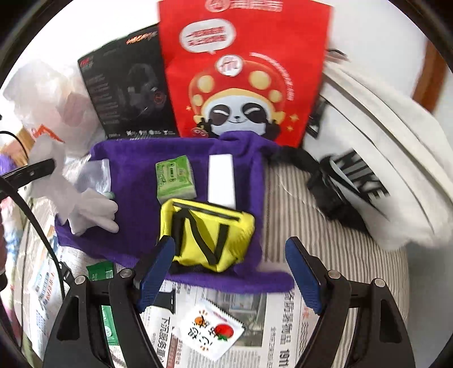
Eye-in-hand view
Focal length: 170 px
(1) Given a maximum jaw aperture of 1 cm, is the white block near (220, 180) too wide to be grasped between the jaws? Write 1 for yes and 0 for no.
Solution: 1
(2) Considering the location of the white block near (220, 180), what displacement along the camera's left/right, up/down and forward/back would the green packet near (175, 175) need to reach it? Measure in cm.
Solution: right by 7 cm, then down by 1 cm, then back by 3 cm
